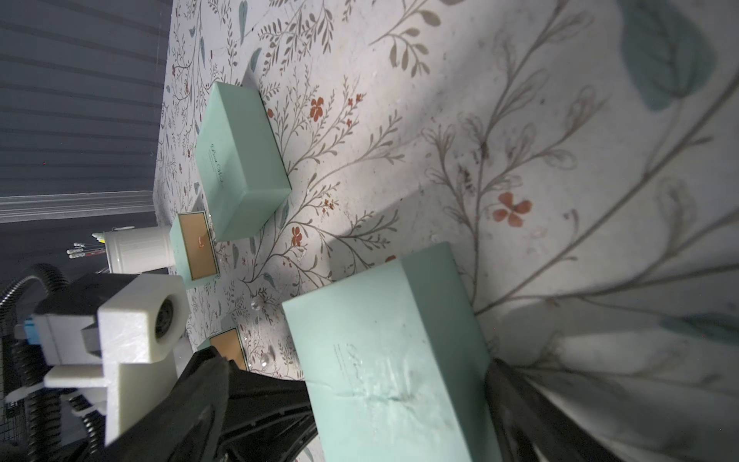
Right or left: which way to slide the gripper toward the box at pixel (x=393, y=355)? right
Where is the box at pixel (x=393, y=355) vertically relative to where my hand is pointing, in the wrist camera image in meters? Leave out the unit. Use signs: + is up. 0.006
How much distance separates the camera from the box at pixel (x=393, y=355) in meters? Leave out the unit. 0.095
